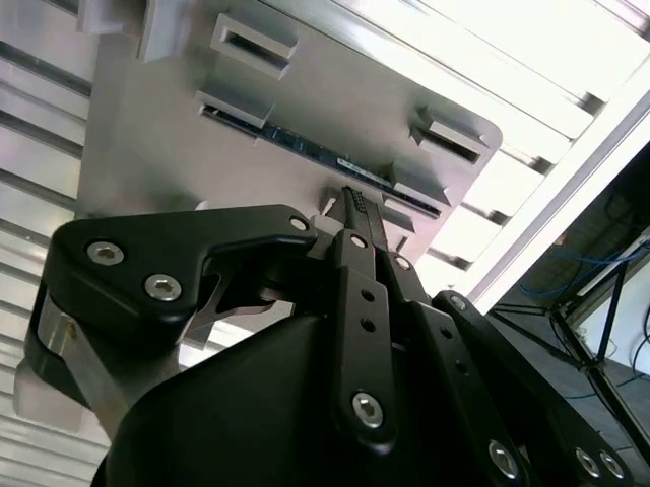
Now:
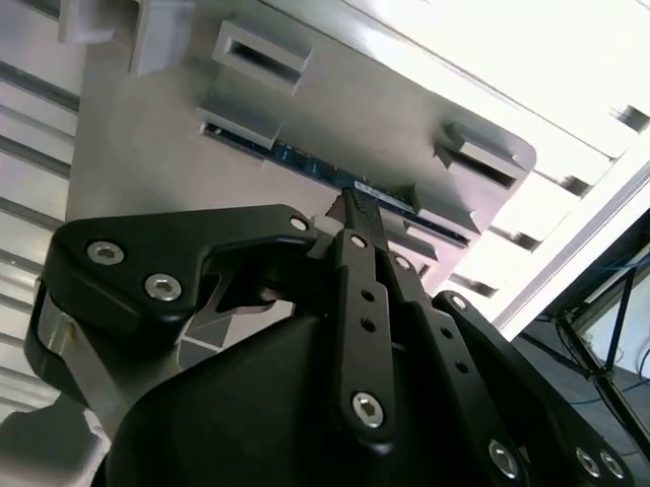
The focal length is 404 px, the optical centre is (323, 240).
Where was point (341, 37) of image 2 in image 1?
[325, 28]
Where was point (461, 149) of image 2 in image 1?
[431, 128]
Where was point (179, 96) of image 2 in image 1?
[180, 82]
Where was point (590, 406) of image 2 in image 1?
[585, 400]
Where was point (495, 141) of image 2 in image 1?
[464, 122]
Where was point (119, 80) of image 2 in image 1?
[127, 67]
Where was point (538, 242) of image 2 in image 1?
[509, 218]
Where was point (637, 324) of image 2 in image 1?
[629, 318]
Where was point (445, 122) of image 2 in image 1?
[419, 105]
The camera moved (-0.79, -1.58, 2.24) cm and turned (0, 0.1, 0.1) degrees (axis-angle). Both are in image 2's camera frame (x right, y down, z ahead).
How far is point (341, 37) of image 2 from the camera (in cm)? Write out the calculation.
In image 1: (325, 28)
Lens distortion: small
With the camera's turn undone = (325, 28) rotated by (0, -0.1, -0.1) degrees = (324, 28)
Shift in x = 324 - 341 = -17 px
Pixels from centre = 324 - 323 = 1 px
Depth = (focal length * move right - pixels from centre * move ahead) / shift = (404 * (-0.79) - 1 * 2.24) / (-17) = (-319.16 - 2.24) / (-17) = -321.4 / (-17) = 18.9 cm
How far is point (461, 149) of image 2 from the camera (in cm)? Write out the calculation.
In image 1: (431, 128)
Lens distortion: small
With the camera's turn undone = (431, 128) rotated by (0, -0.1, -0.1) degrees = (430, 128)
Shift in x = 430 - 461 = -31 px
Pixels from centre = 430 - 323 = 107 px
Depth = (focal length * move right - pixels from centre * move ahead) / shift = (404 * (-0.79) - 107 * 2.24) / (-31) = (-319.16 - 239.68) / (-31) = -558.84 / (-31) = 18.0 cm
